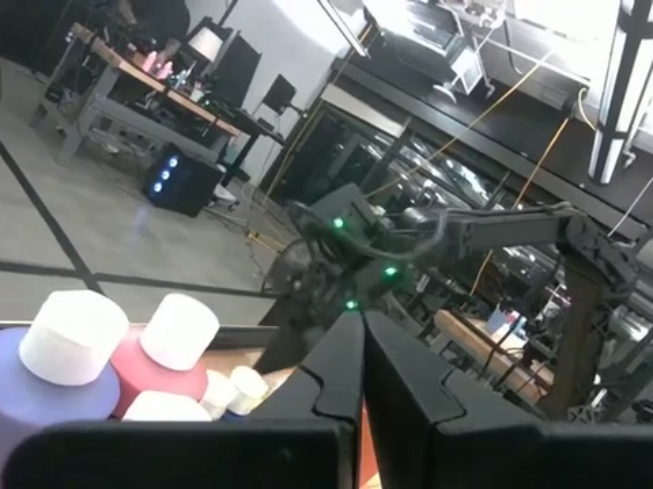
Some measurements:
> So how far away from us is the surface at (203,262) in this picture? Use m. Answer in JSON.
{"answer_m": 3.24}
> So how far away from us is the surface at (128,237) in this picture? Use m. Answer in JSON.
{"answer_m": 2.84}
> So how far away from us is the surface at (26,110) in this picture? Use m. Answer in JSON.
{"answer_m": 3.65}
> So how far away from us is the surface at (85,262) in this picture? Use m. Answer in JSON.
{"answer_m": 2.26}
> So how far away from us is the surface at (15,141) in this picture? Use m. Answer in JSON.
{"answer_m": 3.04}
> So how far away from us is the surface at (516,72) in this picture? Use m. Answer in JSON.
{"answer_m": 4.24}
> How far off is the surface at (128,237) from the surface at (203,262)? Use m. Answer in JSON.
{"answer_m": 0.58}
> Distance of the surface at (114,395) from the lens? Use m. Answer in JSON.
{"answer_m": 0.16}
